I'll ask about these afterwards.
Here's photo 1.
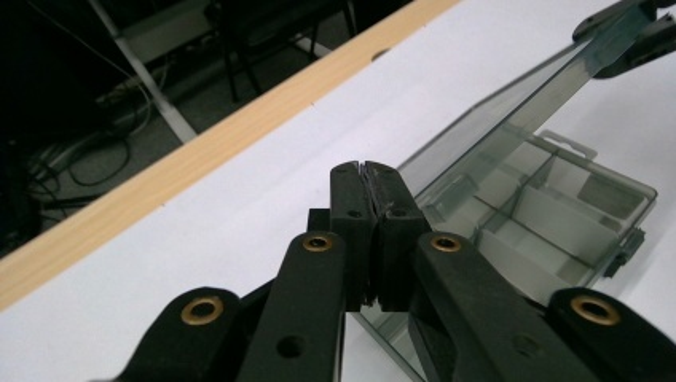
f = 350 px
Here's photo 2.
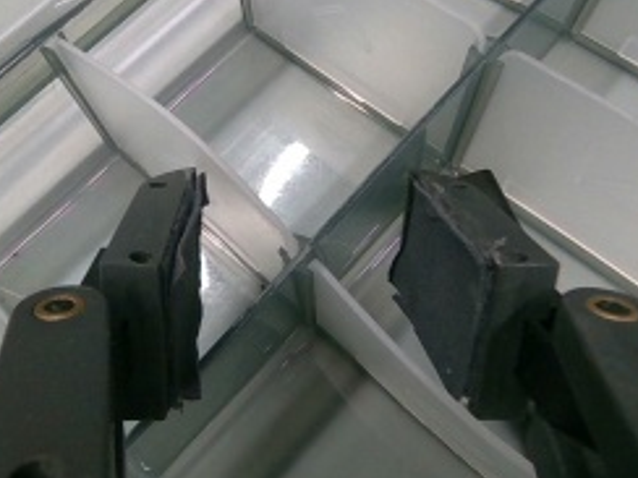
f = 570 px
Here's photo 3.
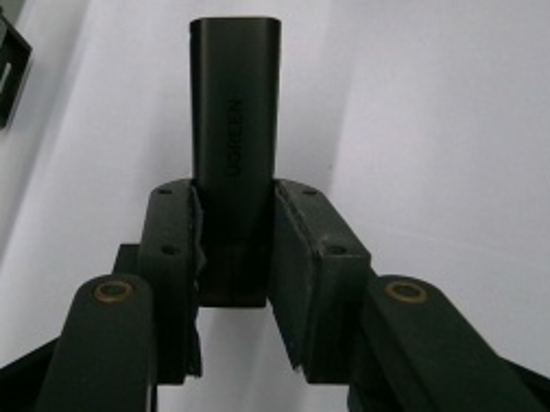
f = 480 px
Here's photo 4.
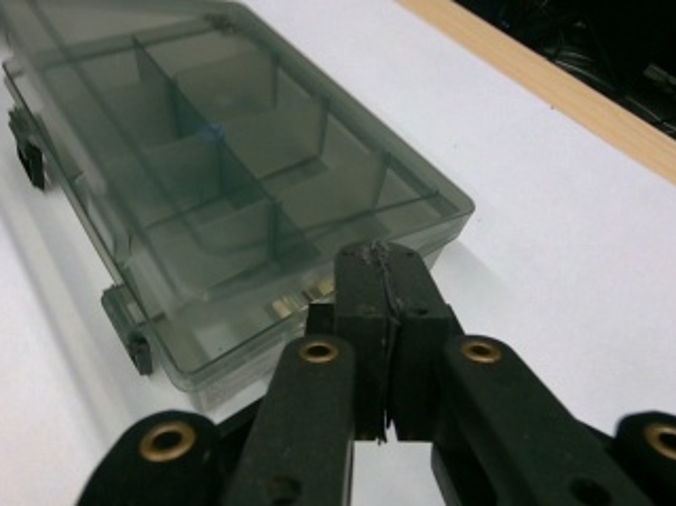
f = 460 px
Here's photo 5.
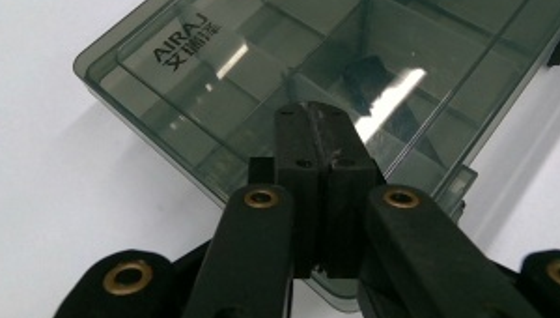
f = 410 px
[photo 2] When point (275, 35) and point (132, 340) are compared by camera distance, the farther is point (275, 35).
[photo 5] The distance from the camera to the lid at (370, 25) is 169 millimeters.
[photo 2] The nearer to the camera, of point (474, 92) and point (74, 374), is point (74, 374).
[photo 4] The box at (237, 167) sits 203 millimeters from the camera.
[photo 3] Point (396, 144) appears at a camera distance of 142 millimeters.
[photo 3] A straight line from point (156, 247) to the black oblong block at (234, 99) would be 32 millimeters long.
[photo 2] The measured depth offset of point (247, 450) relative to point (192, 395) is 38 millimeters.
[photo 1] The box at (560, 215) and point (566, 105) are 165 millimeters apart.
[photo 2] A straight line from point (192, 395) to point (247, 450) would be 44 millimeters long.
